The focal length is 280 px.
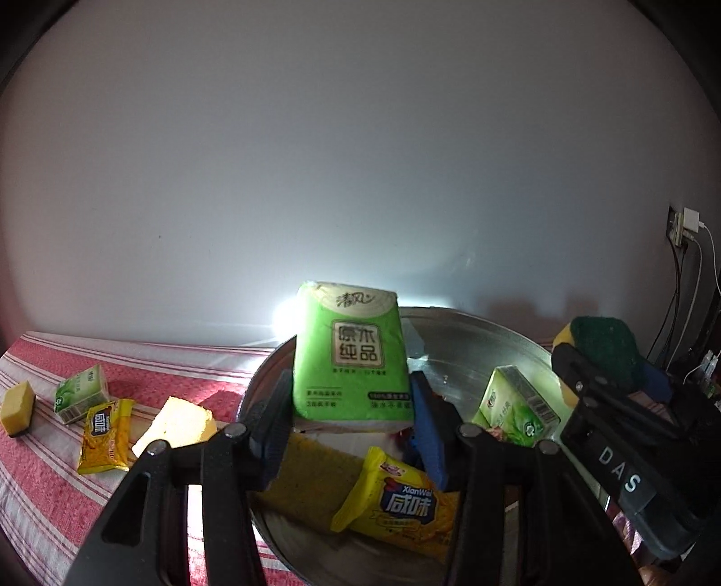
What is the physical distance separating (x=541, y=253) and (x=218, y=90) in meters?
0.403

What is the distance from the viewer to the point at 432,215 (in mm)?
255

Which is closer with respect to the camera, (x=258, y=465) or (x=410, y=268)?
(x=258, y=465)

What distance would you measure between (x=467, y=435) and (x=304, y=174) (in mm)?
242

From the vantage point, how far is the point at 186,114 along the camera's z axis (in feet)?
0.626

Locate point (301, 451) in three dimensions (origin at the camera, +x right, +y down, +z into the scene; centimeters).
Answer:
(-3.4, 9.7, 16.5)

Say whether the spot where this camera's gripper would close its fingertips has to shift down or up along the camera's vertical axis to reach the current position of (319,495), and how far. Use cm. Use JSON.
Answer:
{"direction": "down", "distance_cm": 8.0}

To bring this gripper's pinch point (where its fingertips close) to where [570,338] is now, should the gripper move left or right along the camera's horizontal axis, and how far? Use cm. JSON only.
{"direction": "right", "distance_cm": 10.6}

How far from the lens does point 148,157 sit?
0.206 m

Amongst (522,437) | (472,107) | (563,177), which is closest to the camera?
(522,437)

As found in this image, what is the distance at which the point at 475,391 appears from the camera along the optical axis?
259mm

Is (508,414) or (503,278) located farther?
(503,278)

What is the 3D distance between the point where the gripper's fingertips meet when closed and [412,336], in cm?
16.9

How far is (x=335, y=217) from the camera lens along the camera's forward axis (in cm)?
25.5

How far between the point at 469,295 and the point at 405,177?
0.152m

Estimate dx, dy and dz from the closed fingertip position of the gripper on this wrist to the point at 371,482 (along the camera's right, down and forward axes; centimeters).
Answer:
(1.2, 6.8, 0.7)

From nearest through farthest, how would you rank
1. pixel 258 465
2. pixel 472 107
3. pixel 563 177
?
pixel 258 465, pixel 472 107, pixel 563 177

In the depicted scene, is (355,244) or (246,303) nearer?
(355,244)

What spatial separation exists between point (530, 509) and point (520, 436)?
5.72 inches

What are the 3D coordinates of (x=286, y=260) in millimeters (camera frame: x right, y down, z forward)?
(-67, -47, 275)

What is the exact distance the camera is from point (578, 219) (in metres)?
0.255

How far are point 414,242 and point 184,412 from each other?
268 millimetres

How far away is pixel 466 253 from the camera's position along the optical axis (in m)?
0.276

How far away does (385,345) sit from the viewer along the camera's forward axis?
114 mm

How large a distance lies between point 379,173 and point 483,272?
0.159 metres

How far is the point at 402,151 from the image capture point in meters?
0.224

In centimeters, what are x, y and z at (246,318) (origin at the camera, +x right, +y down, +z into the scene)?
(-12.4, 1.4, 30.6)
